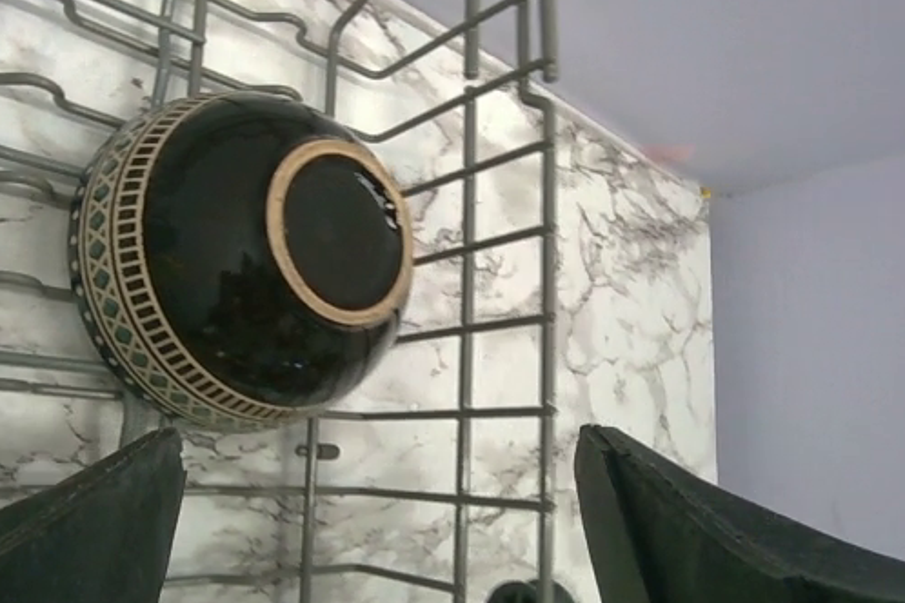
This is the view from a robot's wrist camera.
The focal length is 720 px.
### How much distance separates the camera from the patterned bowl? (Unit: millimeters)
~185mm

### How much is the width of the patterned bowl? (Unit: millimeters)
~97mm

